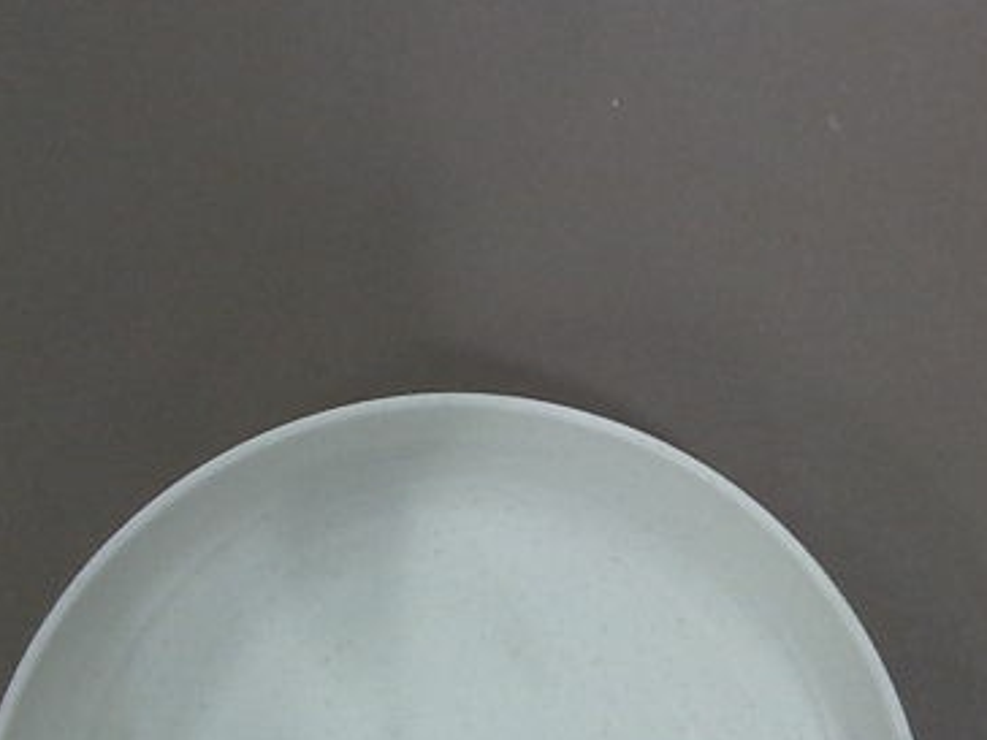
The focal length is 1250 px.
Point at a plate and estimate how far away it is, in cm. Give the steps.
Pixel: (456, 703)
Edges: (4, 700), (896, 700)
Apparent span = 896 - 4 = 892 px
Physical span ≈ 18.2 cm
Distance from the camera = focal length × physical span / apparent span = 1250 × 18.2 / 892 = 25.5 cm
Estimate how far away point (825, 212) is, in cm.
29.9
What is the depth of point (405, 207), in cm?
29.5
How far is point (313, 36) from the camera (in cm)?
29.7
